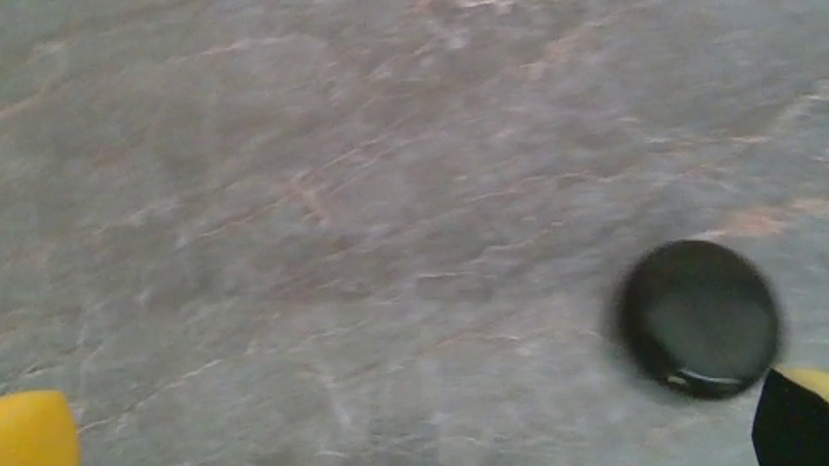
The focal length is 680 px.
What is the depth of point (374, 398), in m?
0.210
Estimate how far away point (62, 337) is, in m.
0.216
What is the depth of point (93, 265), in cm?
22.6
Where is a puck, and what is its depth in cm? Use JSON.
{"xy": [700, 317], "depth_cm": 20.3}
